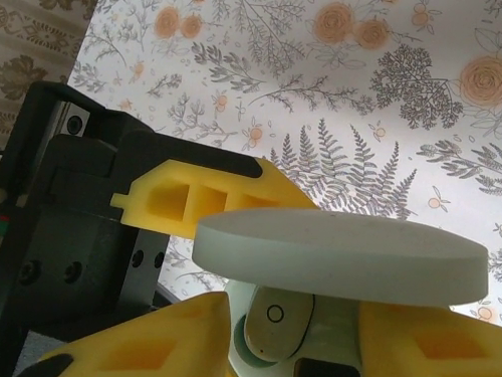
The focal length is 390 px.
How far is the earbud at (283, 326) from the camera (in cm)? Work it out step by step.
Actual span: about 1.5 cm
Opposite edges: (246, 316), (305, 333)
Span in pixels = sqrt((305 - 246)^2 + (333 - 316)^2) = 61 px
Distance from the camera = focal length * actual span / span in pixels = 390 * 1.5 / 61 = 9.6 cm
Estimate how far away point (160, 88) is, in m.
0.464
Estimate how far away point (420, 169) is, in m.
0.321
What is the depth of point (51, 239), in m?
0.107
